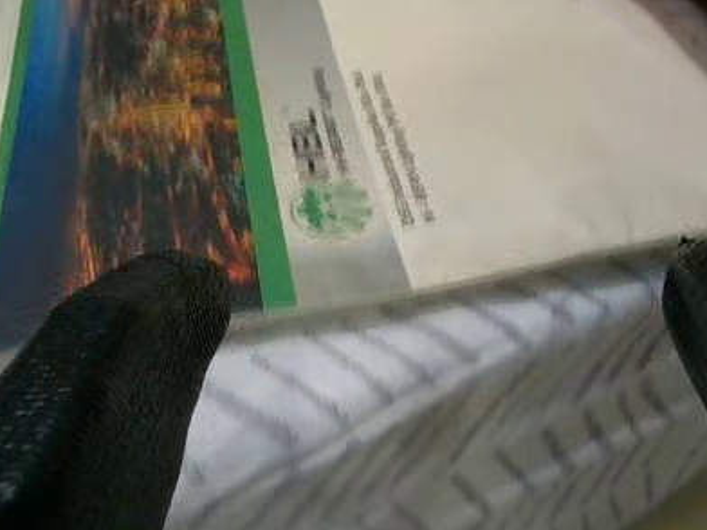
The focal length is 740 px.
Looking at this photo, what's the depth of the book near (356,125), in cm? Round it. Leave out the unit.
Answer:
26
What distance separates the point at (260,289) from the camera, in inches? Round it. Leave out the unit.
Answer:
8
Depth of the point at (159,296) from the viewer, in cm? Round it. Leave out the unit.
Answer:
9
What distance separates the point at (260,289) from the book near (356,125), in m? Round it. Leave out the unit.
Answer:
0.08
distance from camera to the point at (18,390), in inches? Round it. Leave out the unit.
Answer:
3
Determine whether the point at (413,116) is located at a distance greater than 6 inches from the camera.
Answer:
Yes
